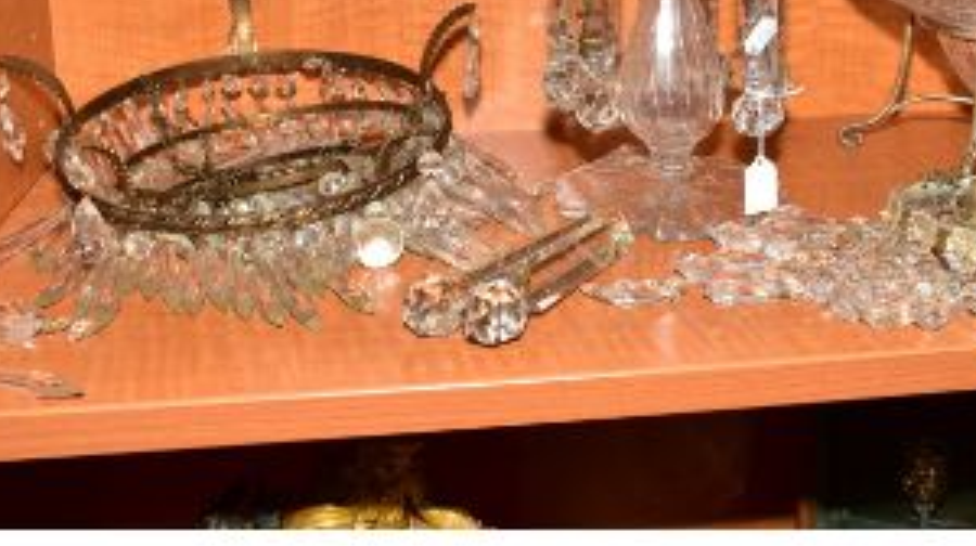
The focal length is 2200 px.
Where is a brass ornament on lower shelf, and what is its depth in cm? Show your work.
Location: (382, 495)
Edge pixels: (281, 515), (466, 511)
Size in pixels = sqrt((466 - 281)^2 + (515 - 511)^2) = 185 px
True size: about 12.4 cm
Distance from the camera = focal length * true size / size in pixels = 2200 * 12.4 / 185 = 147.5 cm
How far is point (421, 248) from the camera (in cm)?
135.7
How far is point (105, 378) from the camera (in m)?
1.220
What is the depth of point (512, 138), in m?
1.571
